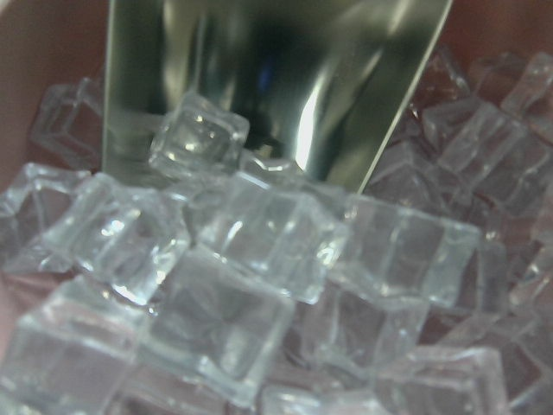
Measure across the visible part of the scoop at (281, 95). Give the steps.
Actual size ≈ 7.6 cm
Opposite edges: (106, 95), (409, 95)
Size in the image = 409 - 106 = 303 px
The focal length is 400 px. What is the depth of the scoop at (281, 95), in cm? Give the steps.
Depth = focal length * actual size / size in the image = 400 * 7.6 / 303 = 10.0 cm
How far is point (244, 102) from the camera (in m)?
0.102
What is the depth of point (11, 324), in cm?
9.0
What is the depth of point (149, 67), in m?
0.098
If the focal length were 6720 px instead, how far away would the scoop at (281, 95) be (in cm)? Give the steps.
Depth = focal length * actual size / size in the image = 6720 * 7.6 / 303 = 168.6 cm
